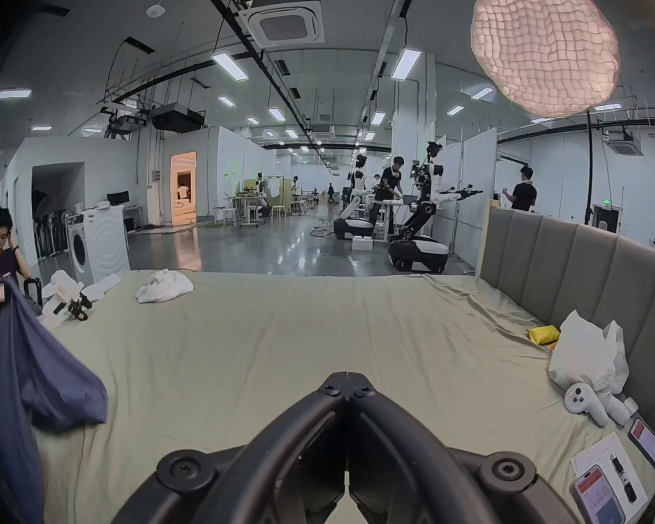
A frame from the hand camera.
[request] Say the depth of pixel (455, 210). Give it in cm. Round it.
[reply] It's 313 centimeters away.
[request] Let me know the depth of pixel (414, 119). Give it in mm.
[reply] Somewhere near 4946 millimeters.
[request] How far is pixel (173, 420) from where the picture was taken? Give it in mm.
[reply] That's 285 millimeters.
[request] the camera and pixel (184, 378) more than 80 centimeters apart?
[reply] nope
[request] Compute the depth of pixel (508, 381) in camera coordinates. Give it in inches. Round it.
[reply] Roughly 14 inches.
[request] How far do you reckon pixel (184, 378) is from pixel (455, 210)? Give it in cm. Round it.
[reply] Best guess: 368 centimeters.
